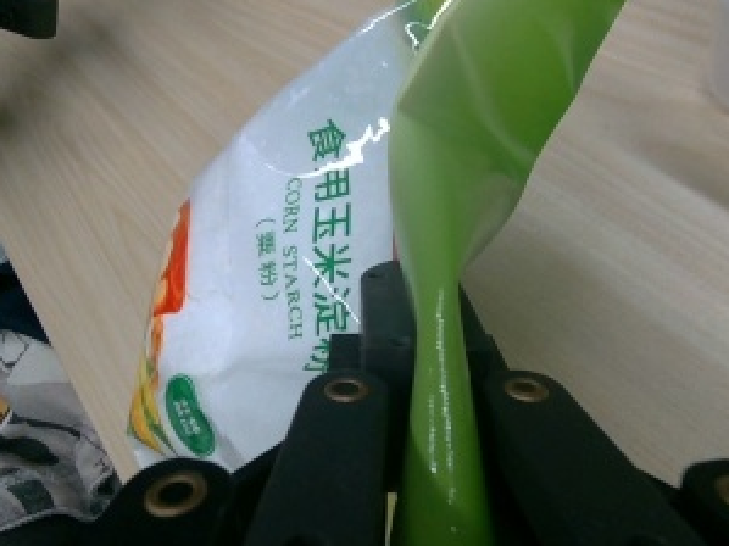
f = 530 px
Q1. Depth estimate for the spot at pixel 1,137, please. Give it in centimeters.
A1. about 35.6 cm

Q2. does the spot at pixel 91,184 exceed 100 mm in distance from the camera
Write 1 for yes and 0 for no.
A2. 1

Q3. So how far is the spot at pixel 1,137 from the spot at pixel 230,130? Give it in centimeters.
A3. about 19.3 cm

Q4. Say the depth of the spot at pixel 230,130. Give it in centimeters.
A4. about 28.1 cm

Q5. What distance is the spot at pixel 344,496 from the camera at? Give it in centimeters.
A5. about 5.4 cm

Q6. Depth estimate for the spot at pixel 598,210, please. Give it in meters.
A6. about 0.195 m

